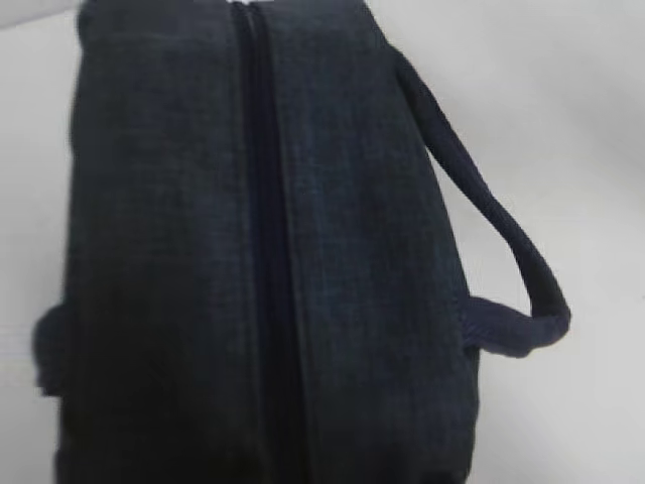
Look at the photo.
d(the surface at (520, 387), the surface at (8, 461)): 12.7 in.
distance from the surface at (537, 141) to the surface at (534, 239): 3.7 in.
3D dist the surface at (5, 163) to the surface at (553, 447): 16.9 in.
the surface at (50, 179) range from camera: 14.4 in.
